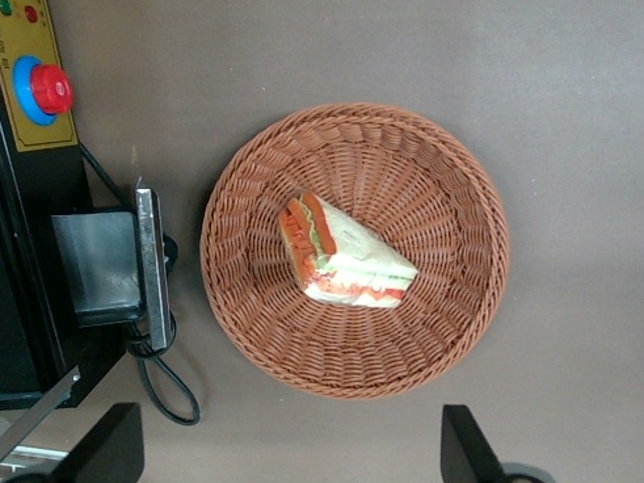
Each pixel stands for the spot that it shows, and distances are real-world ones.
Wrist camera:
I'm wondering how far the point at (x=413, y=366) is from the point at (x=619, y=357). A rough figure will do.
241 mm
Who's closer to the camera, the point at (x=584, y=188) or the sandwich?
the sandwich
Give the pixel coordinates of the basket.
(x=436, y=162)
